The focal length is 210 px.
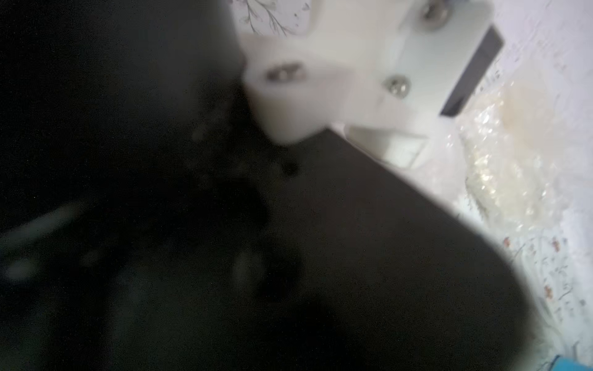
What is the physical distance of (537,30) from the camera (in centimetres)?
30.8

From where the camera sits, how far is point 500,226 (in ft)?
0.75

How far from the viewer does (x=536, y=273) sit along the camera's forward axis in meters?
0.24

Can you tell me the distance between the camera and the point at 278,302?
0.04m

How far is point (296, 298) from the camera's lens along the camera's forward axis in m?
0.04
